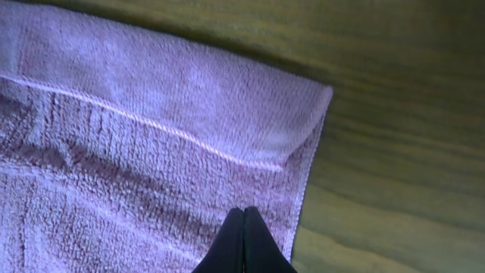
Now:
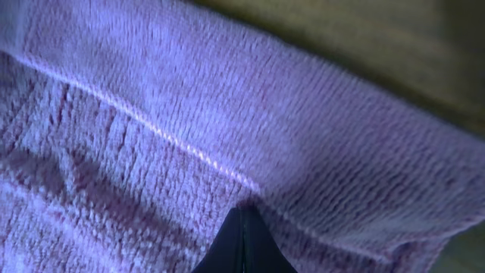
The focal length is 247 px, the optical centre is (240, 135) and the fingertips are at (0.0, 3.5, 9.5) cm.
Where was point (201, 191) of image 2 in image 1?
[161, 149]
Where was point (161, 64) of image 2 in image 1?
[116, 68]
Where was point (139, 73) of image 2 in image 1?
[104, 76]
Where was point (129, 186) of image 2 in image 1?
[111, 156]
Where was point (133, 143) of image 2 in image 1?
[108, 126]
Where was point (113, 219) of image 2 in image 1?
[101, 178]
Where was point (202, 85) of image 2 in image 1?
[144, 75]
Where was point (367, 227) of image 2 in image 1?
[260, 145]
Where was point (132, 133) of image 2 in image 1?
[106, 118]
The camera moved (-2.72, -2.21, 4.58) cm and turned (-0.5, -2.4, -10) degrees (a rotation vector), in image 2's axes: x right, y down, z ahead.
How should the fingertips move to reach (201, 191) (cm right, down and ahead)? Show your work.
Match in image 1: (161, 149)
Lens distortion: small
Without the rotation = (161, 149) rotated by (0.5, 2.4, 10) degrees = (171, 134)
Shift in y = 134 - 191 = -57 px
Pixels from centre = 134 - 135 = -1 px
Depth = (focal length * move down - pixels from centre * move ahead) / shift = (247 * (-2.21) - (-1) * 4.58) / (-57) = (-545.87 - (-4.58)) / (-57) = -541.29 / (-57) = 9.5 cm
Right of the camera = (x - centre x) * depth / focal length = (201 - 240) * 9.5 / 247 = -1.5 cm
Down from the camera = (y - centre y) * depth / focal length = (191 - 135) * 9.5 / 247 = 2.2 cm
From the fingertips = (right, down, depth) - fingertips = (-1.5, 2.2, 9.5) - (0.0, 3.5, 9.5) = (-1.5, -1.3, 0.0) cm
Between the fingers? maybe
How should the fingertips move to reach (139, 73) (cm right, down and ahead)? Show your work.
Match in image 1: (104, 76)
Lens distortion: small, but the point shifts too little to triangulate reliably
Depth by eye ~ 9.8 cm
Right of the camera = (x - centre x) * depth / focal length = (139 - 240) * 9.8 / 247 = -4.0 cm
Down from the camera = (y - centre y) * depth / focal length = (73 - 135) * 9.8 / 247 = -2.5 cm
From the fingertips = (right, down, depth) - fingertips = (-4.0, -2.5, 9.8) - (0.0, 3.5, 9.5) = (-4.0, -6.0, 0.3) cm
Between the fingers? no
